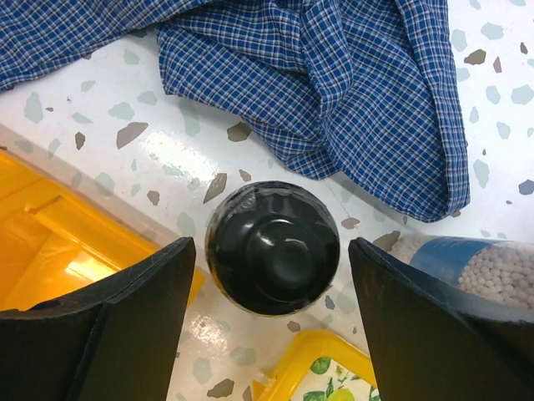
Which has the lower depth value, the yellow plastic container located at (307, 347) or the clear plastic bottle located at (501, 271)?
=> clear plastic bottle
